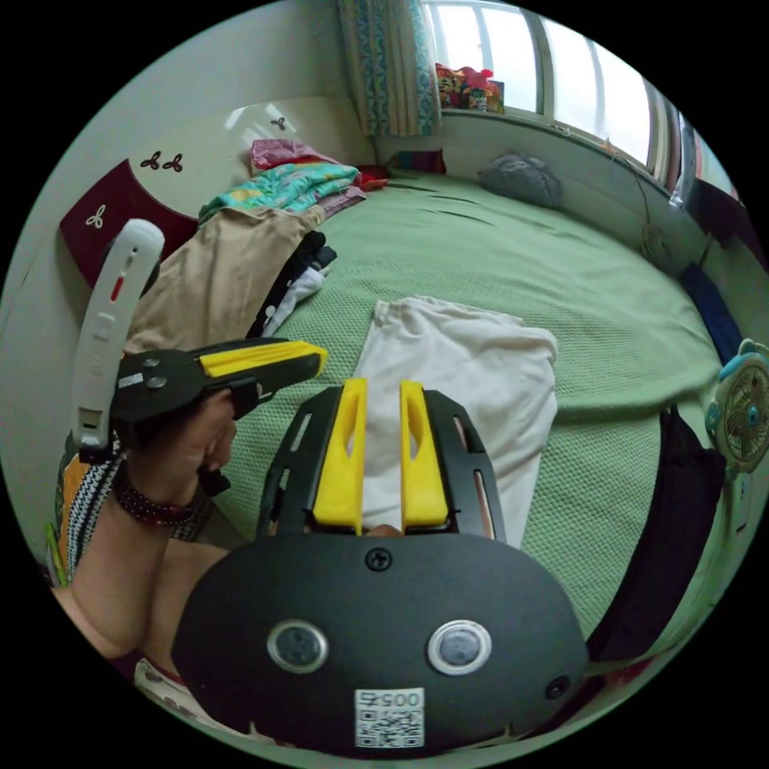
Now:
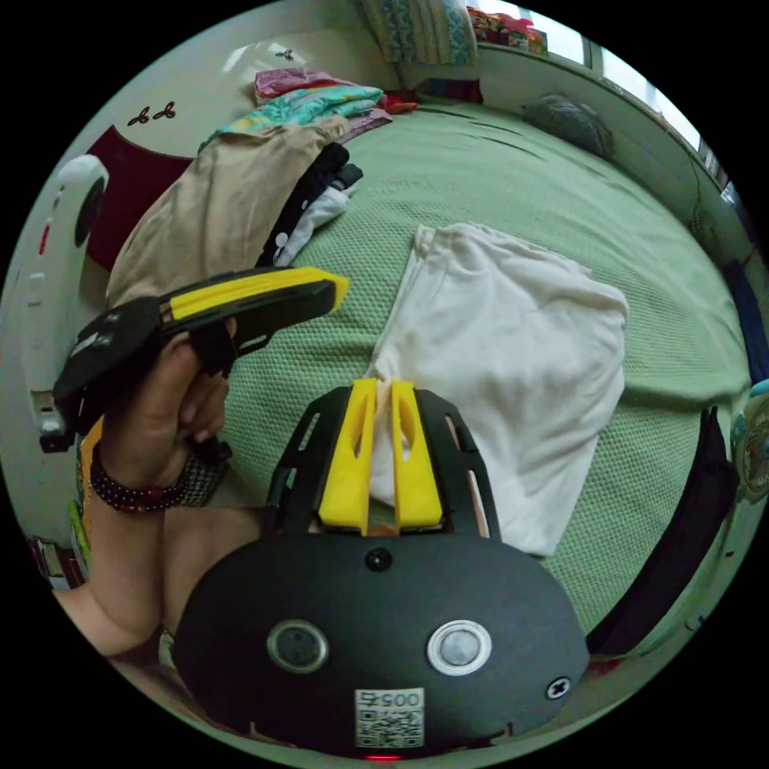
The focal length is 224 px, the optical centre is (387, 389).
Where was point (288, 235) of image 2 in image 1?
[276, 307]
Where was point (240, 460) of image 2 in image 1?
[227, 495]
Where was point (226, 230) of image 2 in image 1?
[227, 299]
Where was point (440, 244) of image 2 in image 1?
[392, 316]
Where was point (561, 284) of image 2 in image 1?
[489, 336]
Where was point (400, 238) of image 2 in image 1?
[363, 311]
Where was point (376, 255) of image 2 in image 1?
[344, 326]
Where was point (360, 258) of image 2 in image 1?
[332, 328]
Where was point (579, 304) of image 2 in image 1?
[508, 349]
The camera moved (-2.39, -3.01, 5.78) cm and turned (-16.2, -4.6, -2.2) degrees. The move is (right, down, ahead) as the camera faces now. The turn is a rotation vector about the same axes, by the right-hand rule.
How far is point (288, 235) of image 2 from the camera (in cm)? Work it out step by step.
In image 1: (276, 307)
Lens distortion: too large to triangulate
Depth ≈ 24.4 cm
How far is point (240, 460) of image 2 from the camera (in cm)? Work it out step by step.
In image 1: (227, 495)
Lens distortion: too large to triangulate
Depth ≈ 26.9 cm
